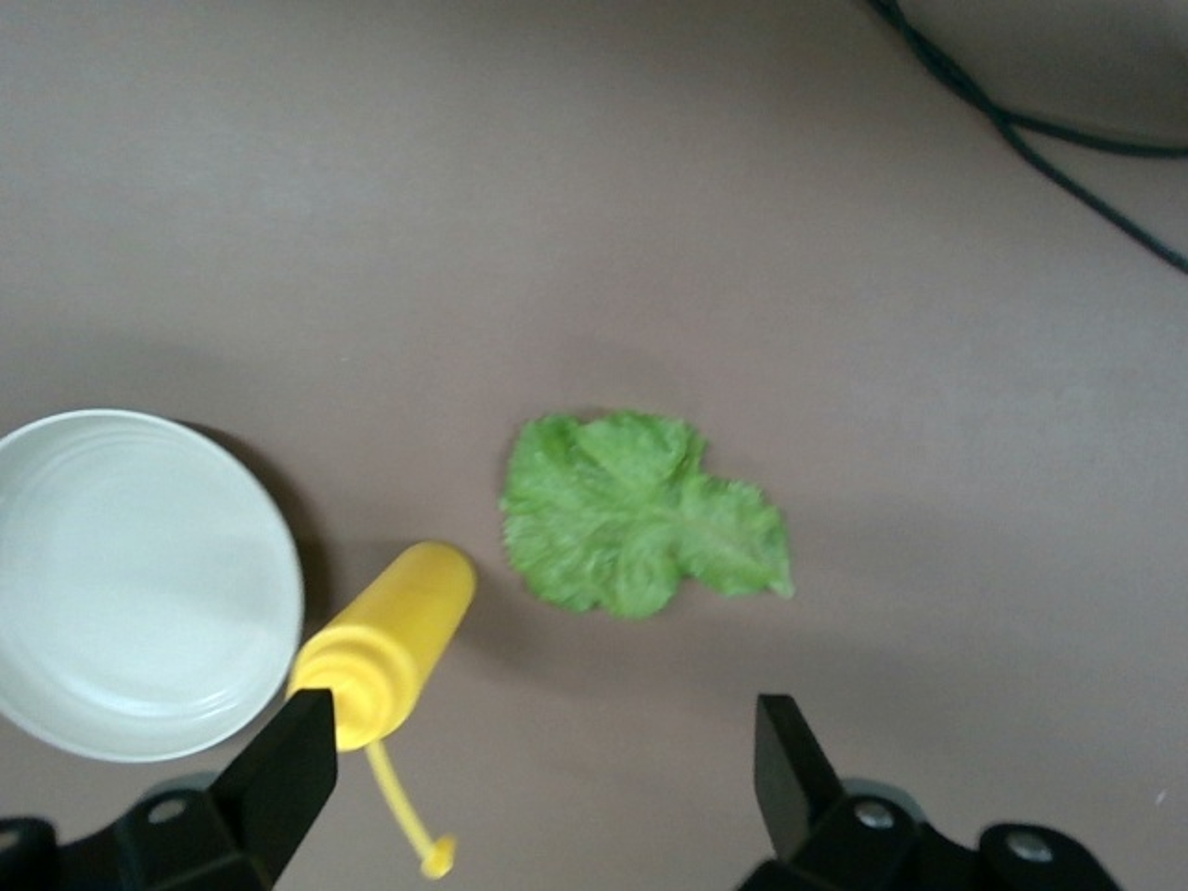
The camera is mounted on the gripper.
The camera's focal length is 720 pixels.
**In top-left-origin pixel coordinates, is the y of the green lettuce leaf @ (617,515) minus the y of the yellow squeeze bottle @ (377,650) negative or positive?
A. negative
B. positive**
A. negative

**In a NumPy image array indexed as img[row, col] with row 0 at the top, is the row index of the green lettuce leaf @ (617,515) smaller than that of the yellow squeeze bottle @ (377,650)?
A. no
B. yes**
B. yes

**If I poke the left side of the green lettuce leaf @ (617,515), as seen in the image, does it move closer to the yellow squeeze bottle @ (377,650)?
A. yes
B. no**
B. no

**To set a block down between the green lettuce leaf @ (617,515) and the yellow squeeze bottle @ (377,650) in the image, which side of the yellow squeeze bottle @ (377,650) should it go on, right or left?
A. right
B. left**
A. right

